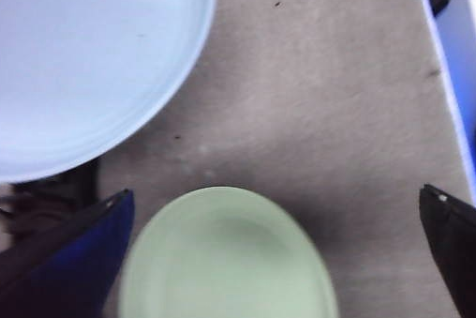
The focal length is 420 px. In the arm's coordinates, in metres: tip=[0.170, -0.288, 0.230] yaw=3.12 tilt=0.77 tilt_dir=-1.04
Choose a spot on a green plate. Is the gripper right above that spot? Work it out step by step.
Green plate: pixel (221, 266)
Spot straight below the gripper: (413, 220)
Offset right in the image ≈ -0.164 m
Offset up in the image ≈ -0.035 m
Image right, in the arm's axes = (cos(yaw), sin(yaw)) = (cos(3.12), sin(3.12)) = (-1.000, 0.022)
Image up, in the arm's axes = (-sin(yaw), cos(yaw)) = (-0.022, -1.000)
Move = offset right × image right + offset up × image up = -0.164 × (-1.000, 0.022) + (-0.035) × (-0.022, -1.000) = (0.165, 0.031) m
New position = tip + move = (0.170, -0.288) + (0.165, 0.031) = (0.335, -0.257) m
Distance to move = √(0.165² + 0.031²) = 0.168 m
Lined up (within 0.02 m)? 0.168 ≥ 0.02, so no
